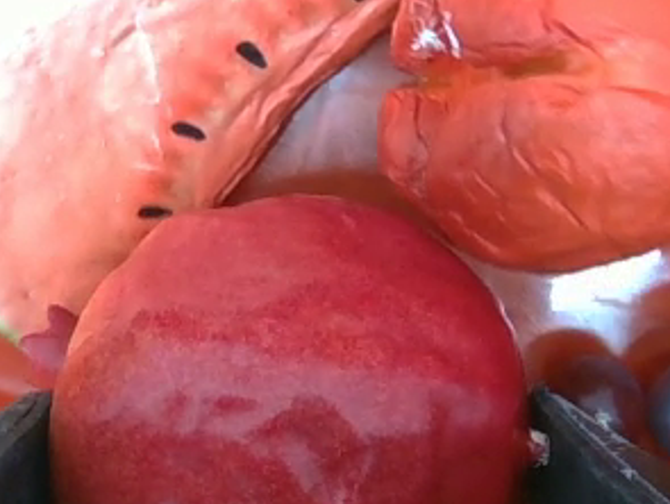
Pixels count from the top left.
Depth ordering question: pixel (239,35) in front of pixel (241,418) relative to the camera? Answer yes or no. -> no
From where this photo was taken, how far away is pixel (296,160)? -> 18.2 centimeters
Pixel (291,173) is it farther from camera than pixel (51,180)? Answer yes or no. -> yes
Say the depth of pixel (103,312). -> 12.6 centimeters
